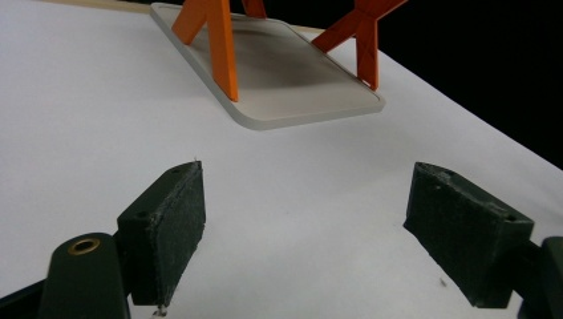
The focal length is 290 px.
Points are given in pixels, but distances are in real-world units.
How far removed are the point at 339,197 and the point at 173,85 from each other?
7.17 inches

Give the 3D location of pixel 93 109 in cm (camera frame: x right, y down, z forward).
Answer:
(-13.8, -3.6, 21.1)

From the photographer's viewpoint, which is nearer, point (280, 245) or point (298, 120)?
point (280, 245)

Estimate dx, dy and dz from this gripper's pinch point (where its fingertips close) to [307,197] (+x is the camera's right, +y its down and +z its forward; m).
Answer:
(0.010, 0.023, 0.108)

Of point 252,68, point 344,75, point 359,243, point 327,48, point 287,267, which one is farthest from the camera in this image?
point 327,48

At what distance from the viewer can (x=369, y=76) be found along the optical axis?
1.341 ft

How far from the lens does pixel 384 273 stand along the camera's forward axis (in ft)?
0.63

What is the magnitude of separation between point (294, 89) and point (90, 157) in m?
0.22

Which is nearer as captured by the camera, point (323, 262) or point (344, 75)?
point (323, 262)

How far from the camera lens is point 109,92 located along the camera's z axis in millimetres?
231

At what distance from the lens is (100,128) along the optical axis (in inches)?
7.88

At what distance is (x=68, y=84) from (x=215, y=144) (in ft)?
0.40

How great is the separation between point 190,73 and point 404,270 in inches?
10.26

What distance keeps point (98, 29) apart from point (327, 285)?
32.7 cm

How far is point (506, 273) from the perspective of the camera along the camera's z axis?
7.0cm

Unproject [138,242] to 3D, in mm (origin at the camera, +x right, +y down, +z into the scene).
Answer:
(-32, 19, 64)

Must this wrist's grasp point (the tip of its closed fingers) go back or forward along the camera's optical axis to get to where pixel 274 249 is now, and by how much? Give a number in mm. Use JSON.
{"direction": "forward", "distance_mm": 64}

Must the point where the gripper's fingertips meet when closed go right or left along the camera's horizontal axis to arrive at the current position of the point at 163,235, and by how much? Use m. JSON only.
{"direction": "left", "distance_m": 0.038}

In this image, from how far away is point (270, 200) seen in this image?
0.21 meters

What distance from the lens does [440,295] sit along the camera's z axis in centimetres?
19.4

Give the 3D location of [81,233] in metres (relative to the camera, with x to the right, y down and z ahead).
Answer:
(-0.100, 0.038, 0.144)

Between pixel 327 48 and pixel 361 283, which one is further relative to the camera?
pixel 327 48

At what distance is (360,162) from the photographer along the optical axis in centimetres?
28.3

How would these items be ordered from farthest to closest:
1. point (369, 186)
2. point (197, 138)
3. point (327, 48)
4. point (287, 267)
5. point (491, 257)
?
point (327, 48) > point (369, 186) > point (197, 138) > point (287, 267) > point (491, 257)

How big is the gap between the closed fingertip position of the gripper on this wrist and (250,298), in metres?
0.08

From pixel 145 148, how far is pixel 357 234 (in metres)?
0.16

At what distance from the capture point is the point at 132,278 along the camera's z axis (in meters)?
0.07
